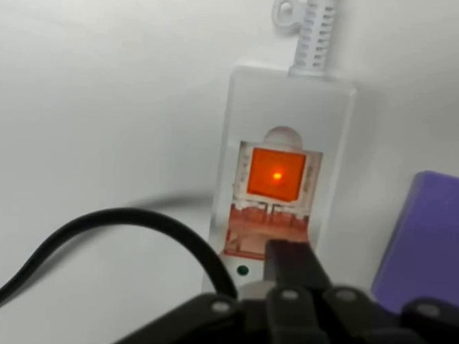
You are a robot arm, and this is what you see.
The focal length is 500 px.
Question: In this image, is the orange switch narrower than 0.4 in? True or false?
Answer: false

Question: distance from camera to the orange switch? Use inches. Digits only.
Answer: 8.0

